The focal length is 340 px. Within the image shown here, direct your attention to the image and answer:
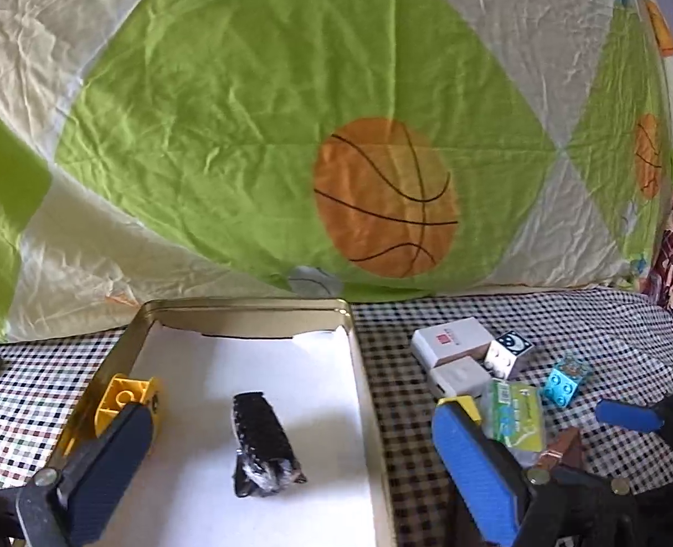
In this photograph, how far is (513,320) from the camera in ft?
1.248

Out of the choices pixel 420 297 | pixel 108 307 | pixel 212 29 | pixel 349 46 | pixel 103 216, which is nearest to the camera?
pixel 212 29

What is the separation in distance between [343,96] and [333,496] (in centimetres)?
29.5

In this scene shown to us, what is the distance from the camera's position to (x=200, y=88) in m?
0.221

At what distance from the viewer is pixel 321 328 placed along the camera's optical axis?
31.6cm

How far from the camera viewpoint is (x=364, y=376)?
0.702 feet

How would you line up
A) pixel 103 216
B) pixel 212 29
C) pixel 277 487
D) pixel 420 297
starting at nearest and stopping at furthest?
pixel 277 487 → pixel 212 29 → pixel 103 216 → pixel 420 297

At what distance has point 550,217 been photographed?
373 mm

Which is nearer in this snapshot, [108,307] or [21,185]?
[21,185]

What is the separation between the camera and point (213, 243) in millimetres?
296

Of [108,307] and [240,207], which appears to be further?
[108,307]

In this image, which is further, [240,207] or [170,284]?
[170,284]

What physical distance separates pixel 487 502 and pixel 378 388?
0.692ft

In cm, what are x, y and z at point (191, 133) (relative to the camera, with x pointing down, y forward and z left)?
(-11.4, 23.5, 11.0)

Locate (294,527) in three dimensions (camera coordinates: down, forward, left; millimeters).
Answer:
(148, 157, 20)

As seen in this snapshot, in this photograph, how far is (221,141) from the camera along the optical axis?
24.5 centimetres

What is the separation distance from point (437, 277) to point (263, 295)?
0.191m

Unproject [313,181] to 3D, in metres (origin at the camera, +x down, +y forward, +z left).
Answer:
(-0.078, 0.280, 0.018)

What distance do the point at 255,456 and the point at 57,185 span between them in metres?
0.313

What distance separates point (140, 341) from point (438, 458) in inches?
10.76

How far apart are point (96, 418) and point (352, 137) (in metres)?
0.290

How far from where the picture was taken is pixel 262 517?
160 millimetres

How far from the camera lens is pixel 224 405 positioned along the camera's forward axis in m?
0.238
